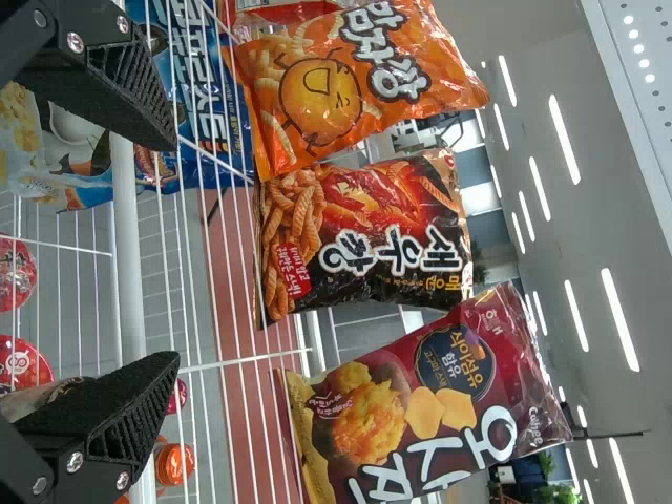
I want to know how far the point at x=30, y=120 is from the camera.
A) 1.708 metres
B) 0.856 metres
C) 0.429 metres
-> C
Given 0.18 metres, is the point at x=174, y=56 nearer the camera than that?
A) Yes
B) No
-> B
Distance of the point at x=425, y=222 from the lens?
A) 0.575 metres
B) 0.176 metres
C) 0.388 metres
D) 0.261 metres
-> C
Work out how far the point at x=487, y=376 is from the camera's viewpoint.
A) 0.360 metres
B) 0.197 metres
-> A
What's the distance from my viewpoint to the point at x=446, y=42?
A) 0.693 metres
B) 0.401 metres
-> B
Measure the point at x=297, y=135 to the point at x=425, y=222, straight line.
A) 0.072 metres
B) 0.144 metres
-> B
